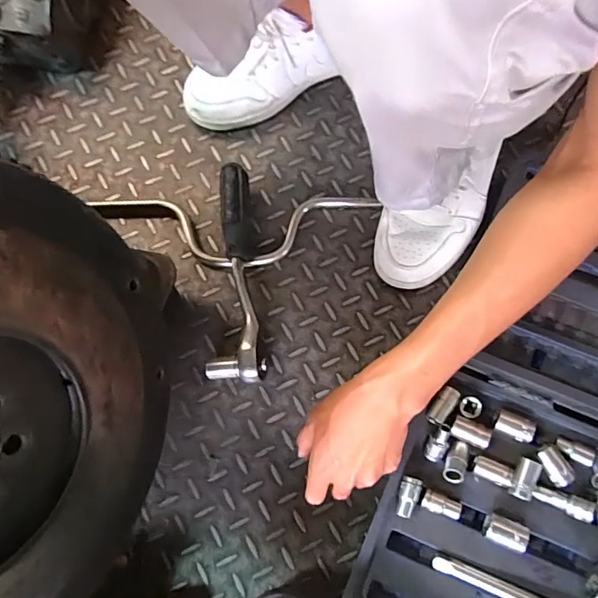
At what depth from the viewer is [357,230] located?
58.0 centimetres

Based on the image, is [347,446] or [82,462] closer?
[82,462]

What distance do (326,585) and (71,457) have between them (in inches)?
11.28

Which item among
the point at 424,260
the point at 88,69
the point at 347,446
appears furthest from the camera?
the point at 88,69

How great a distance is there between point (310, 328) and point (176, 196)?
0.235 meters

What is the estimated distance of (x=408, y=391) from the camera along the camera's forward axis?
0.361m

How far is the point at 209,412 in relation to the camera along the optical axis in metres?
0.528

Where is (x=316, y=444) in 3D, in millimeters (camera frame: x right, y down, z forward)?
(17, 128, 401)

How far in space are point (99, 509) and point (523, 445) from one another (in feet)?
1.236

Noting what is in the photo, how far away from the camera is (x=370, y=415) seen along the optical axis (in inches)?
14.74

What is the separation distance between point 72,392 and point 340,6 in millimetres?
281

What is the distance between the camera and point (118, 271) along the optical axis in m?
0.347

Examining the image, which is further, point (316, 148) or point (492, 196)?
point (316, 148)

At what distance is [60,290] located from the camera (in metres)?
0.308

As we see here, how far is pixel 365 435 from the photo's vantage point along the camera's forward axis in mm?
378

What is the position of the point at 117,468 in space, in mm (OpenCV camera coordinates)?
(-131, 129, 364)

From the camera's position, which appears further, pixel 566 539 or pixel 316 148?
pixel 316 148

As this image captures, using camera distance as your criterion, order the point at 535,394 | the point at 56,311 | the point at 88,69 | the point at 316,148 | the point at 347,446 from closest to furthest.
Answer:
1. the point at 56,311
2. the point at 347,446
3. the point at 535,394
4. the point at 316,148
5. the point at 88,69

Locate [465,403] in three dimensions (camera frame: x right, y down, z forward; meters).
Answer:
(0.171, 0.108, 0.456)

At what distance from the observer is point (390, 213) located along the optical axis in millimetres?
532

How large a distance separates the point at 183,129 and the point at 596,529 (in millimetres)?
652

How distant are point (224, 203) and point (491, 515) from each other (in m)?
0.434

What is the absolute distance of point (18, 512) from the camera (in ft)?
0.999
